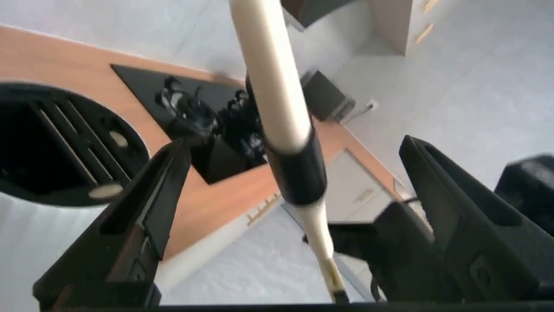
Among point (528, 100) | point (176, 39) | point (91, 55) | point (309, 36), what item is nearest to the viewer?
point (91, 55)

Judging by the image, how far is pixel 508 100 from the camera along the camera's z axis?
1.913 metres

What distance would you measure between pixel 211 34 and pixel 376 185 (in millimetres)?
1586

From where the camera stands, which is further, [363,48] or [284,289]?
[363,48]

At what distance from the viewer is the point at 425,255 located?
0.176 metres

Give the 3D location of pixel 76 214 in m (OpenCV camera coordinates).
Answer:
(-0.135, 0.037, 0.188)

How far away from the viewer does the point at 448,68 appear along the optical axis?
2.009m

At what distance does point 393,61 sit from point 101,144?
2.271 m

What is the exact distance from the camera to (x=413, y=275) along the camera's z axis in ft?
0.584

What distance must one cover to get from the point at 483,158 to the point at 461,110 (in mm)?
376

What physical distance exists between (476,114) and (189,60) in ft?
6.514

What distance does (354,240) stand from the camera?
19.9cm

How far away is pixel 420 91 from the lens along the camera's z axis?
209.5cm

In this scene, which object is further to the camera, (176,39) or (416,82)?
(416,82)

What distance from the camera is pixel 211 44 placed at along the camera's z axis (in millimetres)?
1093

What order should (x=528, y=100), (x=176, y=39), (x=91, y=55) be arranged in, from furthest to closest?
(x=528, y=100) > (x=176, y=39) > (x=91, y=55)

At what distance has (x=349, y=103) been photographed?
226.2cm

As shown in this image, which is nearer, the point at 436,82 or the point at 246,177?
the point at 246,177

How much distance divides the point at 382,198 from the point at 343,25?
122.1 cm

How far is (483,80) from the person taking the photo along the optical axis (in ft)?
6.387

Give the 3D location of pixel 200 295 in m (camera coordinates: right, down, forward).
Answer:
(-0.366, 0.654, 1.346)

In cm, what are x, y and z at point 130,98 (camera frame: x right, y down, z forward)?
(-35.8, -14.9, 68.7)

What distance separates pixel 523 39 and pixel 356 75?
106.6 cm
